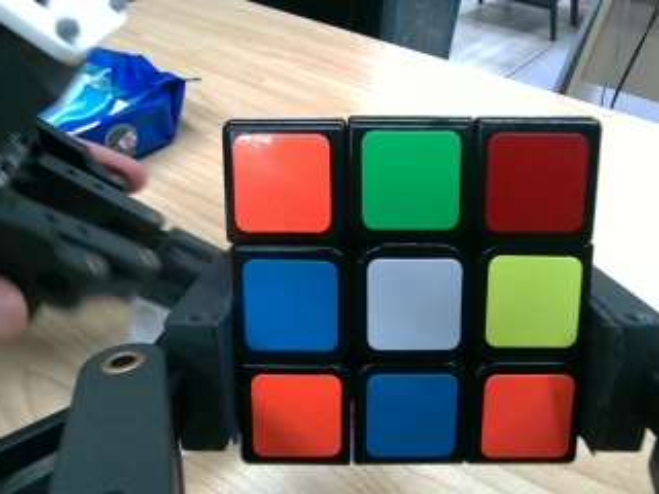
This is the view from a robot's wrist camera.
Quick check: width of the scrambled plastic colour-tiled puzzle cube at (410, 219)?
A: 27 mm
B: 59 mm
B
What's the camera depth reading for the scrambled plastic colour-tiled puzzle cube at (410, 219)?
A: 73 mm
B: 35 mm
A
